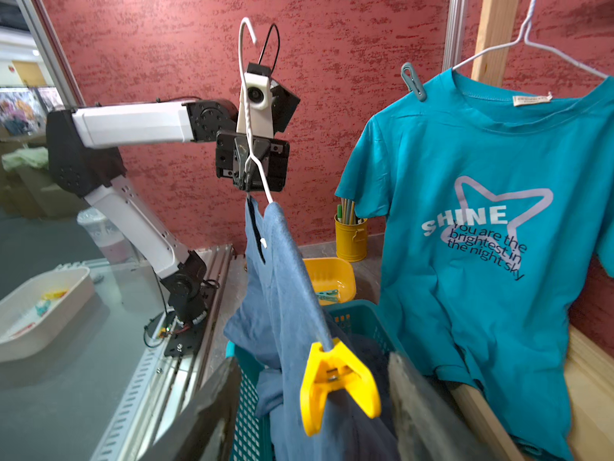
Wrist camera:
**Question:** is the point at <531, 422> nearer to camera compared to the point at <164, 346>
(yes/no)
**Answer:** yes

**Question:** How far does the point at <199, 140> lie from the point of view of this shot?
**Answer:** 42 centimetres

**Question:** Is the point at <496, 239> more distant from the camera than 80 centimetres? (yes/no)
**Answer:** no

